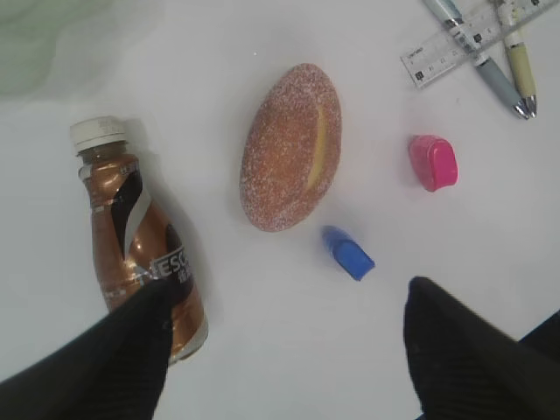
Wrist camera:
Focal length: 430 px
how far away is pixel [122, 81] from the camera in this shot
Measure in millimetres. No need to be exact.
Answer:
Around 311 mm.
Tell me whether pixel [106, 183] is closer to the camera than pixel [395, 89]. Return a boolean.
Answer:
True
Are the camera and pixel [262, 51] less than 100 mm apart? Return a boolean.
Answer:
False
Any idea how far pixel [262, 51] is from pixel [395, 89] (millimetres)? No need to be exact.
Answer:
Around 103 mm.
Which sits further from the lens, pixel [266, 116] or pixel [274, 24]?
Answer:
Pixel [274, 24].
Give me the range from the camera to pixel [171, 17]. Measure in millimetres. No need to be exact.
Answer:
Around 309 mm.
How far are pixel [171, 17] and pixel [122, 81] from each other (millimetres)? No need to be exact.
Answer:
Around 58 mm.
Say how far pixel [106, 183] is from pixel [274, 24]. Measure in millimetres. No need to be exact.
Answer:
Around 162 mm.
